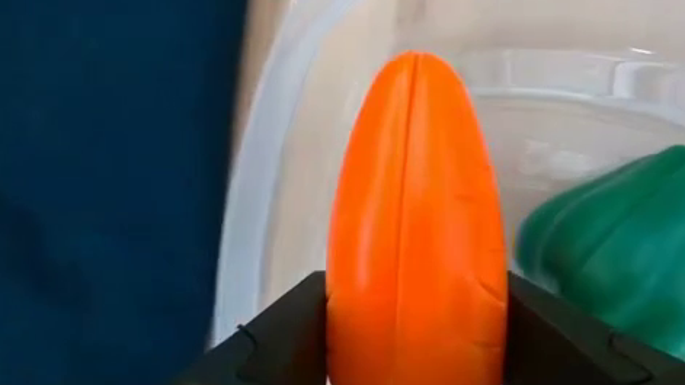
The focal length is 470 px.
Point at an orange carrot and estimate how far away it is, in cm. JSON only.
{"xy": [416, 241], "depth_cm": 7.8}
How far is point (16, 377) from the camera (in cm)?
18.1
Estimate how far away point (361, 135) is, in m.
0.087
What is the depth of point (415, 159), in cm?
8.0
